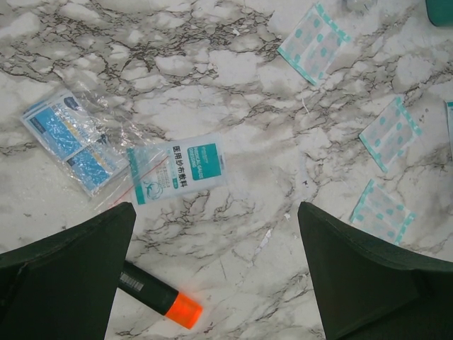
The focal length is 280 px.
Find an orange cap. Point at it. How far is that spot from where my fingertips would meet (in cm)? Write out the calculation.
Where the fingertips would meet: at (216, 208), depth ≈ 14.9 cm
Orange cap: at (185, 312), depth ≈ 28.2 cm
Ahead = object depth - fingertip depth = 28.2 - 14.9 = 13.3 cm
Right of the fingertips ≈ -3.8 cm
Down from the fingertips ≈ 12.3 cm
Distance = √(ahead² + right² + down²) = √(13.3² + (-3.8)² + 12.3²) = 18.5 cm
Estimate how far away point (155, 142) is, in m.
0.291
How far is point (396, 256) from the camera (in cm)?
7.6
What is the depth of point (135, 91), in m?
0.287
